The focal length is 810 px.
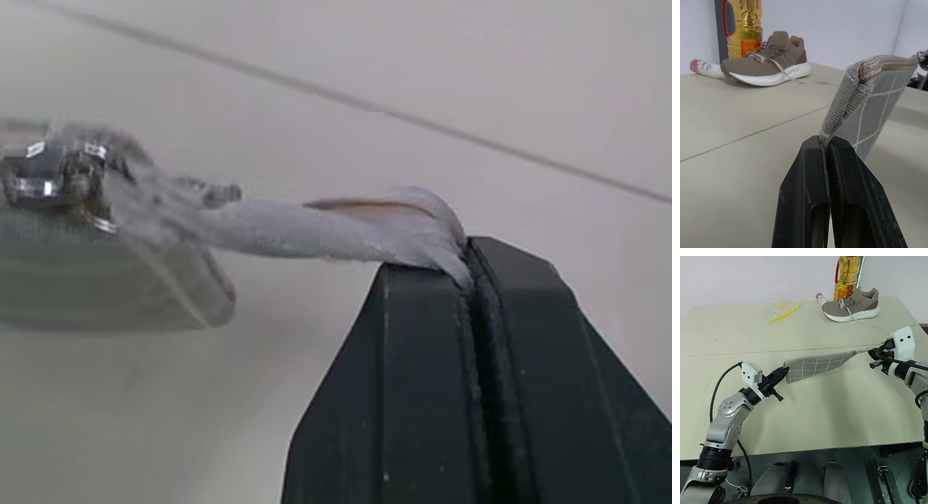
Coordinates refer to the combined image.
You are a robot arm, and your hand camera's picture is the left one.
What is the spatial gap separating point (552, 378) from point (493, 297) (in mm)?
13

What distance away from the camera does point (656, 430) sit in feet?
0.21

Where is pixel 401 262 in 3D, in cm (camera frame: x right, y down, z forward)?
(0.7, 0.1, 8.6)

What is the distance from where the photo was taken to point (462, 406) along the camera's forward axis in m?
0.07

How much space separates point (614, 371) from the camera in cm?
6.9

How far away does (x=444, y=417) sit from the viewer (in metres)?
0.07

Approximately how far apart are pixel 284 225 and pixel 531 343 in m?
0.03

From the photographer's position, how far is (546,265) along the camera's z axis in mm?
83

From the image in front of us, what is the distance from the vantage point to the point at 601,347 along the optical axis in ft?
0.23

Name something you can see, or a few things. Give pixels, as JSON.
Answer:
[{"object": "slider", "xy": [54, 176]}]

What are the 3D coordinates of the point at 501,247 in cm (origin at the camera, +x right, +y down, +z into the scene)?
(1.8, 0.0, 8.7)

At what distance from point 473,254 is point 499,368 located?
0.81 inches

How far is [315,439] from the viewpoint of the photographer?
65mm

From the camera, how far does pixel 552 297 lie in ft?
0.25
